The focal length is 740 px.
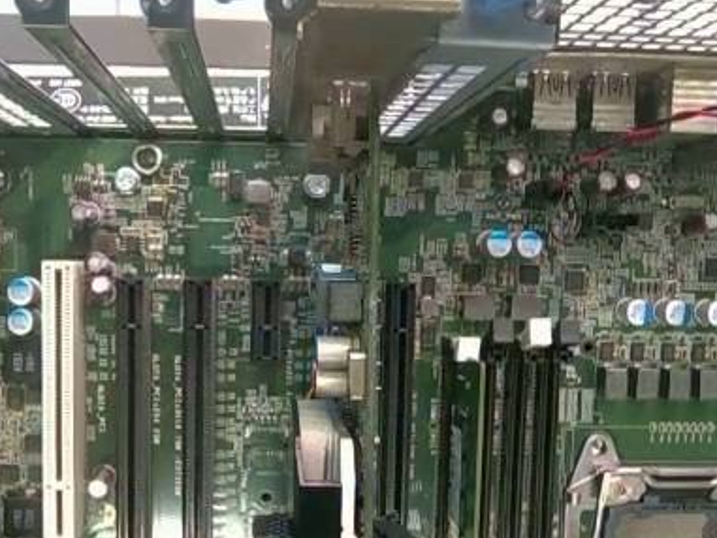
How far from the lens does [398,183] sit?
235 millimetres

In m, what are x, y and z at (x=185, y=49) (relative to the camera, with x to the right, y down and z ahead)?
(-0.032, -0.040, 0.135)

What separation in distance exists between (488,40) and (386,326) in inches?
4.69

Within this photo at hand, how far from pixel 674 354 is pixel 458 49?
0.157 m

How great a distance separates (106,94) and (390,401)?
124mm

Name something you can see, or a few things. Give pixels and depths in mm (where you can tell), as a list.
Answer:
- gpu (324, 490)
- green motherboard (166, 224): 226 mm

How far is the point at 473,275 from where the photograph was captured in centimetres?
23.7

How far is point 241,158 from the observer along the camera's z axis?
9.02 inches

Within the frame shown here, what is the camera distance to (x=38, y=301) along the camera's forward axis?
21.8 cm

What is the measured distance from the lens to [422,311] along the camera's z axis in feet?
0.773

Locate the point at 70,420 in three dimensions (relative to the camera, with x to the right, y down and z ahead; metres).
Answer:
(-0.085, 0.045, 0.211)

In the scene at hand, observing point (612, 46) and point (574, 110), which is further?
point (574, 110)

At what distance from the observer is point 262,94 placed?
18.0 centimetres

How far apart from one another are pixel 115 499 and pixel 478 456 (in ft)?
0.378

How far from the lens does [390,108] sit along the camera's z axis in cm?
18.1

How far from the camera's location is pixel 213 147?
0.228 meters

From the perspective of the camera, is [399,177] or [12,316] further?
[399,177]

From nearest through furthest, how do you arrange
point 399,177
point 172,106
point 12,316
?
point 172,106, point 12,316, point 399,177
